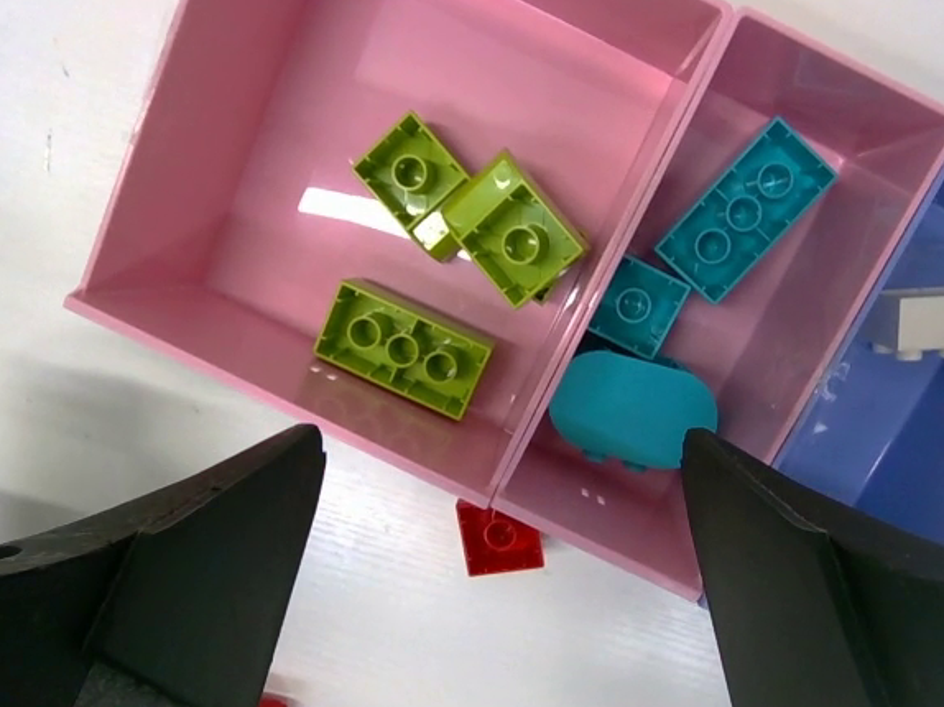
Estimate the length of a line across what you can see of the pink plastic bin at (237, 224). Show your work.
Real size ~ 15.0 cm
Opposite edges: (167, 45), (616, 261)
Size in pixels = sqrt((616 - 167)**2 + (261 - 45)**2) = 498 px
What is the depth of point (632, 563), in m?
0.205
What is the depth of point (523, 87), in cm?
25.2
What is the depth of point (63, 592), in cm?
6.7
